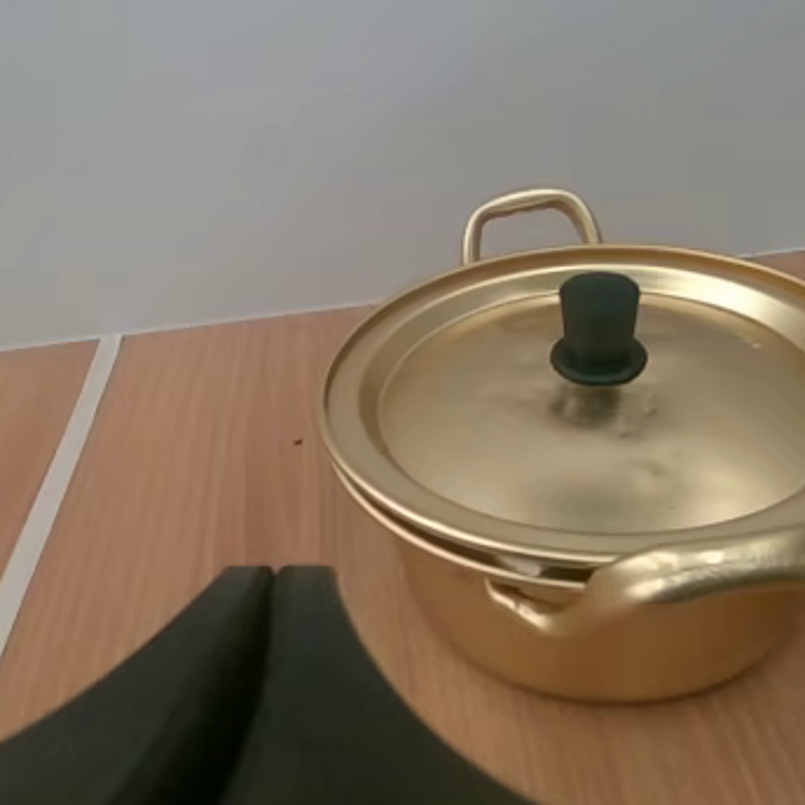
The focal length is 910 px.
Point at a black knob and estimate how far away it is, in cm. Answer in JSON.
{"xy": [602, 326], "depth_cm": 25.7}
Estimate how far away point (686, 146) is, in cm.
44.6
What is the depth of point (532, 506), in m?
0.229
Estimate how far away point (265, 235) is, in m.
0.466
